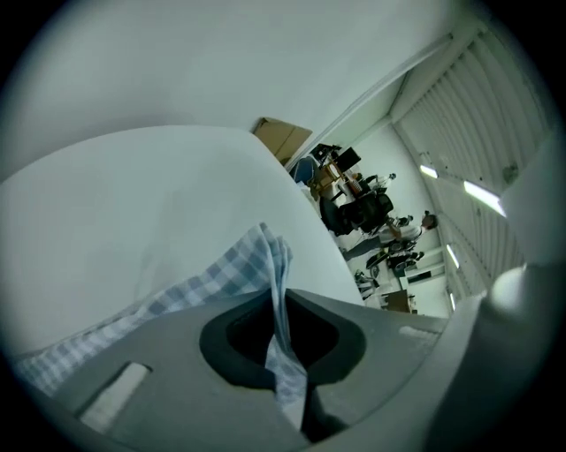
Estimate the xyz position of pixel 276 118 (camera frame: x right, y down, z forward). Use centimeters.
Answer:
(-1.7, -50.4, 53.7)

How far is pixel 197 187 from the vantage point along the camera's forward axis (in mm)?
158

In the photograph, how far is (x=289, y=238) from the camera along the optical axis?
0.214 meters

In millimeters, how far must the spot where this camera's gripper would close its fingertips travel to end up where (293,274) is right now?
81

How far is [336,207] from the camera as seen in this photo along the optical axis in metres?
1.913

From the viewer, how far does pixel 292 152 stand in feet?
3.320

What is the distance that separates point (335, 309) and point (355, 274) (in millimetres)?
2853

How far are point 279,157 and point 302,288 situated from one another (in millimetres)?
963

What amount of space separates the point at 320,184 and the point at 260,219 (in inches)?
83.18

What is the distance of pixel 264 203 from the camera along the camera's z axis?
216mm

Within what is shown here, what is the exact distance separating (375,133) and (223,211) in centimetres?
477.5

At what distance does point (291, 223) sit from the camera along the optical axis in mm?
232

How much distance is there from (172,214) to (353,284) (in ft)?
1.166

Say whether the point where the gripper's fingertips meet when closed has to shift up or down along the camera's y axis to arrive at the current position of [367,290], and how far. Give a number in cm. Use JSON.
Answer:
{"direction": "down", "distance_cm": 117.4}

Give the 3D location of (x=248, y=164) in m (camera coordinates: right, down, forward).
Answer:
(-0.059, -0.111, 0.232)

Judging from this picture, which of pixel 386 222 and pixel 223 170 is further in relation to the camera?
pixel 386 222

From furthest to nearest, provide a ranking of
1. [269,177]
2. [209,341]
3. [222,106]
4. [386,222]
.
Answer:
1. [386,222]
2. [222,106]
3. [269,177]
4. [209,341]

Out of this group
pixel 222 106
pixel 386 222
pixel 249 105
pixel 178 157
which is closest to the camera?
pixel 178 157

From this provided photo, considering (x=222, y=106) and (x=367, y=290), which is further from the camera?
(x=367, y=290)

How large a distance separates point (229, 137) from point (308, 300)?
0.305 meters

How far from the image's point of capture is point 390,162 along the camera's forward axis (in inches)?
119.25

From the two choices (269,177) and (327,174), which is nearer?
(269,177)

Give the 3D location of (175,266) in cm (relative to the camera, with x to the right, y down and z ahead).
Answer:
(-10.3, 4.1, 11.0)

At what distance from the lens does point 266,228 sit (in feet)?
0.605

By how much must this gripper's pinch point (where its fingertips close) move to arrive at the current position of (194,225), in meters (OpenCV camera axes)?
(-0.106, -0.052, 0.028)

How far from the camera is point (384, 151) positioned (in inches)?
118.54

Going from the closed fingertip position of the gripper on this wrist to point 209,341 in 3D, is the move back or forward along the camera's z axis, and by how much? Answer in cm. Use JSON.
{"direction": "back", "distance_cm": 6.8}
